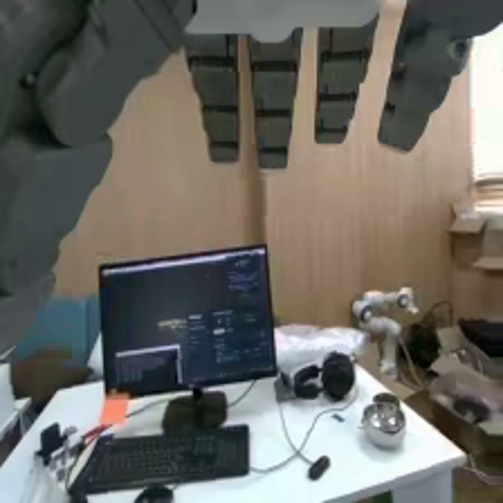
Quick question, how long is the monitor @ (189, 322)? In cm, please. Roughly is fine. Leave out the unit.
53
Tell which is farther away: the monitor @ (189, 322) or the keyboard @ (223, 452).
monitor
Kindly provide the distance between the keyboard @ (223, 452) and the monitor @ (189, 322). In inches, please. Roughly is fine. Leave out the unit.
12
